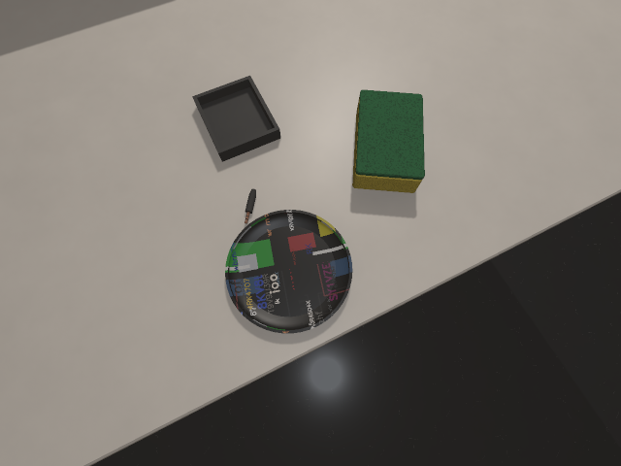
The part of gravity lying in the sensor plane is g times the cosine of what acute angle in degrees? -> 69°
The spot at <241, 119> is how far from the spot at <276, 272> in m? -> 0.200 m
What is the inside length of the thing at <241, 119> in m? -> 0.082 m
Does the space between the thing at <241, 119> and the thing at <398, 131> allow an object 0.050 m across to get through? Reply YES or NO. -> YES
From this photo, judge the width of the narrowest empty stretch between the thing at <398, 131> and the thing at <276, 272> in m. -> 0.055 m
